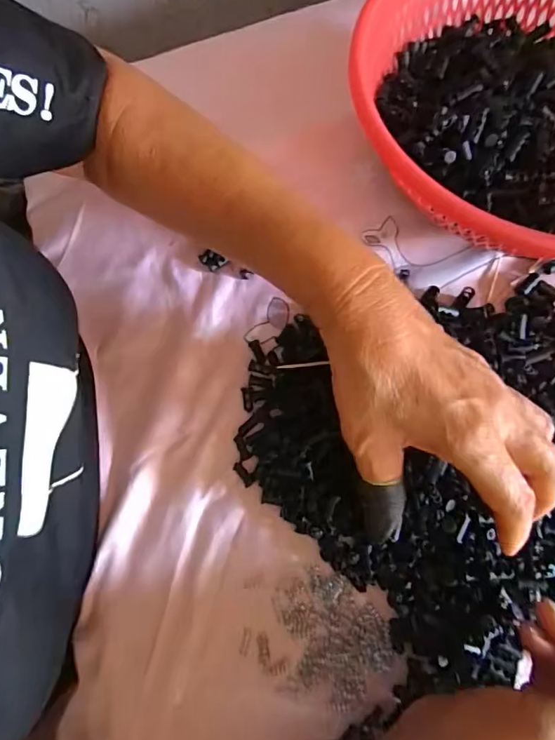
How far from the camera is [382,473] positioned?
25.4cm

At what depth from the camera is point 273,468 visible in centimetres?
31.2

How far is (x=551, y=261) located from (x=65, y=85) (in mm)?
335

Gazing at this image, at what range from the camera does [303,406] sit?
1.048ft

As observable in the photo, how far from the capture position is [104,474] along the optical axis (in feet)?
1.058

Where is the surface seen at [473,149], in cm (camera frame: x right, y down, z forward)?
(13.1, -15.0, 30.8)

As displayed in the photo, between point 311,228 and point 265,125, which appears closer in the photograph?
point 311,228

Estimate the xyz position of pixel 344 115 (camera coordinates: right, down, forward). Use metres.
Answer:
(0.056, -0.216, 0.383)

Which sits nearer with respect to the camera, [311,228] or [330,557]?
[311,228]

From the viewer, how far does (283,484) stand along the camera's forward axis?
309 mm

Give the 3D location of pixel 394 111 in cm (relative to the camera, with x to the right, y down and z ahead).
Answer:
(8.3, -18.4, 32.2)

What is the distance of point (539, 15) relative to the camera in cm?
35.0

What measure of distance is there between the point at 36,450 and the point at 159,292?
0.153 m

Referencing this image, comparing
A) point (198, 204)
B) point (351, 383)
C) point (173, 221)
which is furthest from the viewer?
point (173, 221)

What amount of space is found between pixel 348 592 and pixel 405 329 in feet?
0.557

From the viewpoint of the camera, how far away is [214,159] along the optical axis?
256 millimetres

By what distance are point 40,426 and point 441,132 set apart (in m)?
0.300

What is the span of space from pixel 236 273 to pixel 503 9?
29.7 cm

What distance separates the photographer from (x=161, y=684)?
0.299 m

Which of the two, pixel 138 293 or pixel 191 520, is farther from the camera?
pixel 138 293

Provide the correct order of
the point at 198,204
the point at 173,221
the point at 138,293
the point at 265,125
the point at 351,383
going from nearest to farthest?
the point at 351,383, the point at 198,204, the point at 173,221, the point at 138,293, the point at 265,125

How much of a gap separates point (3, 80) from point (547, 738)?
0.363 meters

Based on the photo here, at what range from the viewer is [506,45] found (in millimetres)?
343
